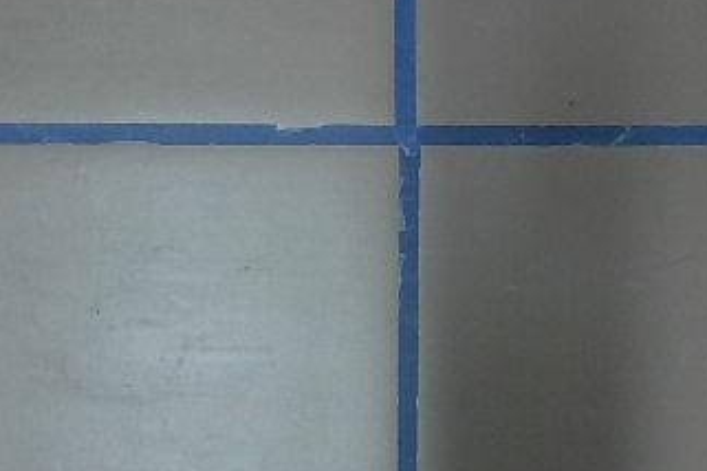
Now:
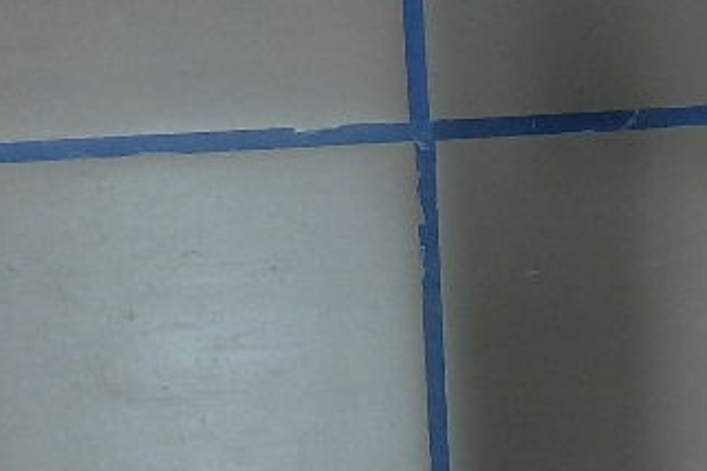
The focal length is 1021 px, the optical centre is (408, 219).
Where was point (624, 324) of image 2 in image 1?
[605, 346]
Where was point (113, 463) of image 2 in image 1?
[68, 462]
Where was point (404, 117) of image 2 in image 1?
[389, 120]
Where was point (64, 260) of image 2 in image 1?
[32, 248]
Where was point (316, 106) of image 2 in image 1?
[300, 104]
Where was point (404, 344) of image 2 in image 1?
[377, 354]
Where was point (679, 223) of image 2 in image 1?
[666, 244]
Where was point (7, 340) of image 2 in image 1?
out of view
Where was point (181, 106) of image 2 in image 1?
[162, 96]
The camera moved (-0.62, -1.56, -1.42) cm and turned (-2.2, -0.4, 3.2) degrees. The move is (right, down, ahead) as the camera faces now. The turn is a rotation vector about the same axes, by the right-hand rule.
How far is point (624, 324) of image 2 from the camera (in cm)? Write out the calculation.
In image 1: (605, 346)
Lens distortion: small
Corrected for the turn = (605, 346) rotated by (2.2, 0.4, -3.2) degrees = (617, 295)
Parallax in y = 295 − 324 = -29 px
Pixels from centre = 295 − 219 = 76 px
Depth = (focal length × move down − pixels from centre × move ahead) / parallax = (1021 × (-1.56) − 76 × (-1.42)) / (-29) = (-1592.76 − (-107.92)) / (-29) = -1484.84 / (-29) = 51.2 cm
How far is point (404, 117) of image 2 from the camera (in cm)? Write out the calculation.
In image 1: (389, 120)
Lens distortion: small
Corrected for the turn = (389, 120) rotated by (2.2, 0.4, -3.2) degrees = (389, 81)
Parallax in y = 81 − 117 = -36 px
Pixels from centre = 81 − 219 = -138 px
Depth = (focal length × move down − pixels from centre × move ahead) / parallax = (1021 × (-1.56) − (-138) × (-1.42)) / (-36) = (-1592.76 − 195.96) / (-36) = -1788.72 / (-36) = 49.7 cm
